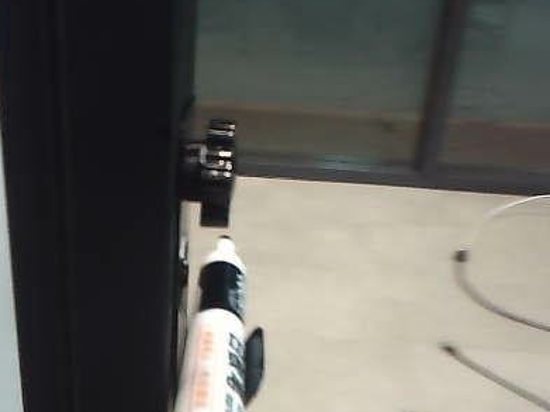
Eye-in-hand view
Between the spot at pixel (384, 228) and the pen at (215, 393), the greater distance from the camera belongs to the spot at pixel (384, 228).
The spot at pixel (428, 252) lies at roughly 6.5 feet from the camera.
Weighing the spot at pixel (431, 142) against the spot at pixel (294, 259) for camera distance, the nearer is the spot at pixel (294, 259).
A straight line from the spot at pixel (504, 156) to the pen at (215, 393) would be 7.7 feet long.
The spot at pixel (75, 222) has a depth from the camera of 0.4 feet.
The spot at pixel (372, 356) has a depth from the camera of 4.9 feet.
